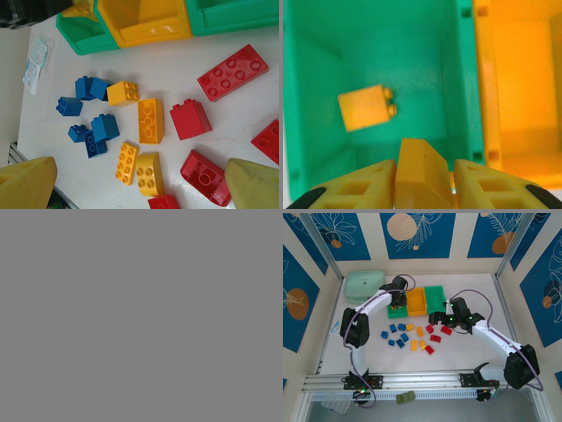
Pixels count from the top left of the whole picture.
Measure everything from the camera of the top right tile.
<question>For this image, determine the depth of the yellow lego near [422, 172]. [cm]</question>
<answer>Roughly 7.5 centimeters.</answer>
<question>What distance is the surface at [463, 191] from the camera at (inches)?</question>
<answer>Its depth is about 3.0 inches.</answer>
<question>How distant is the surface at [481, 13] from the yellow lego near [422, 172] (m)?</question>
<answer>Roughly 0.097 meters.</answer>
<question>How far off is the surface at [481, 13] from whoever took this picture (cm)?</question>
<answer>Its depth is about 10.5 centimeters.</answer>
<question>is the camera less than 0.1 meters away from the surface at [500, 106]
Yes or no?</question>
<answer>No.</answer>
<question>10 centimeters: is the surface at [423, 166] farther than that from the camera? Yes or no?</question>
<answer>No.</answer>
